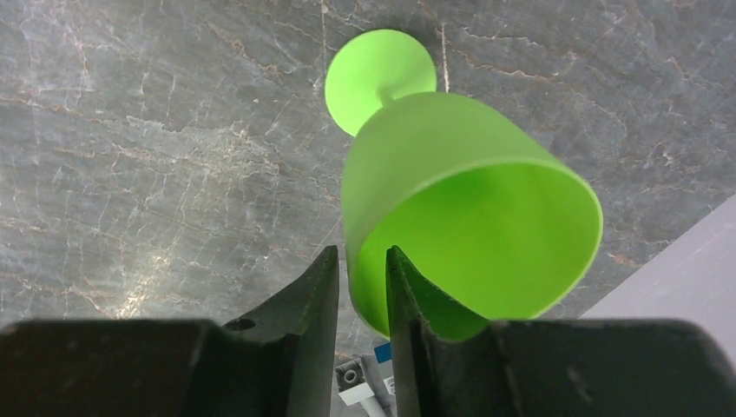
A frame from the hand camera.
Let me know the depth of point [236, 292]. (Unit: cm) Format: JSON
=> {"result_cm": 32}
How far off is point [137, 107] from whoever took this picture (cm)? Format: JSON
=> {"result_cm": 22}
Distance to point [142, 303] exceeds distance to point [49, 205] by how much (cm)? Format: JSON
=> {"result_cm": 6}
Am I right that point [544, 237] is closer to the camera than point [108, 44], or not? Format: JSON
=> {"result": true}
Compute the depth of point [316, 28] in camera coordinates. (Unit: cm) Format: JSON
=> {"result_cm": 22}
